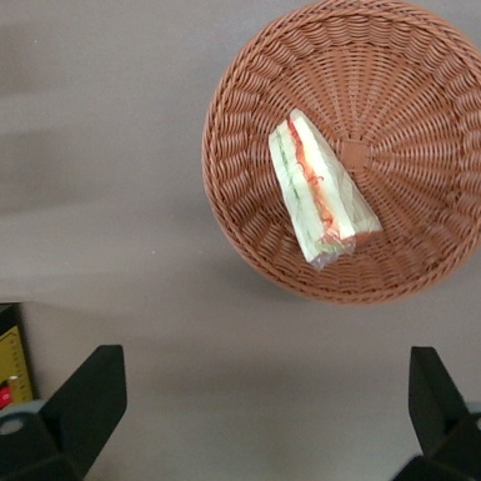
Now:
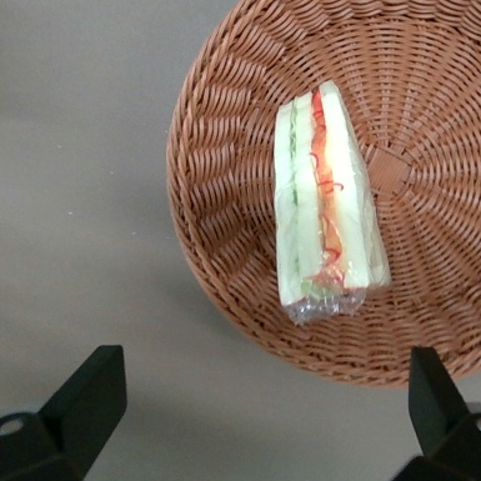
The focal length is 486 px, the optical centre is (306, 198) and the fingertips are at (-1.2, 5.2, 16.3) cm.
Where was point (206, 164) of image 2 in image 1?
[233, 189]
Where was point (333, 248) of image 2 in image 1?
[328, 218]
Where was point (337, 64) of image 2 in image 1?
[297, 94]
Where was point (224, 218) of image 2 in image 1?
[256, 221]
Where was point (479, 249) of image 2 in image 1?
[436, 185]
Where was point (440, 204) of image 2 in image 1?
[398, 164]
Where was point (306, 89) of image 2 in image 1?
[282, 118]
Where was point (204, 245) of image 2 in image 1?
[249, 243]
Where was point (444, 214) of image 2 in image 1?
[403, 169]
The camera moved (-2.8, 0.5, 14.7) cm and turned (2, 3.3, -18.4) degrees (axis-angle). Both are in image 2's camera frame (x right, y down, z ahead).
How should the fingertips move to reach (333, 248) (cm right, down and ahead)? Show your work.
Same point in image 1: (328, 218)
Lens distortion: small
With the camera's turn undone = (328, 218) rotated by (-2, -3.3, 18.4) degrees = (290, 236)
Parallax in x = 290 - 333 = -43 px
Pixels from centre = 290 - 306 = -16 px
Depth = (focal length * move right - pixels from centre * move ahead) / parallax = (486 * (-2.8) - (-16) * 14.7) / (-43) = (-1360.8 - (-235.2)) / (-43) = -1125.6 / (-43) = 26.2 cm
Right of the camera = (x - centre x) * depth / focal length = (333 - 306) * 26.2 / 486 = 1.5 cm
Down from the camera = (y - centre y) * depth / focal length = (248 - 198) * 26.2 / 486 = 2.7 cm
From the fingertips = (right, down, depth) - fingertips = (1.5, 2.7, 26.2) - (-1.2, 5.2, 16.3) = (2.7, -2.5, 9.9) cm
Between the fingers? no
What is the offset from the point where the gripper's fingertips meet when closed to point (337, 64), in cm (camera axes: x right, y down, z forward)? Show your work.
Same point in image 1: (297, 94)
Lens distortion: small
With the camera's turn undone = (297, 94) rotated by (-2, -3.3, 18.4) degrees = (300, 109)
Parallax in y = 109 - 64 = 45 px
Pixels from centre = 109 - 198 = -89 px
Depth = (focal length * move down - pixels from centre * move ahead) / parallax = (486 * 0.5 - (-89) * 14.7) / 45 = (243 - (-1308.3)) / 45 = 1551.3 / 45 = 34.5 cm
Right of the camera = (x - centre x) * depth / focal length = (337 - 306) * 34.5 / 486 = 2.2 cm
Down from the camera = (y - centre y) * depth / focal length = (64 - 198) * 34.5 / 486 = -9.5 cm
From the fingertips = (right, down, depth) - fingertips = (2.2, -9.5, 34.5) - (-1.2, 5.2, 16.3) = (3.4, -14.7, 18.2) cm
Between the fingers? no
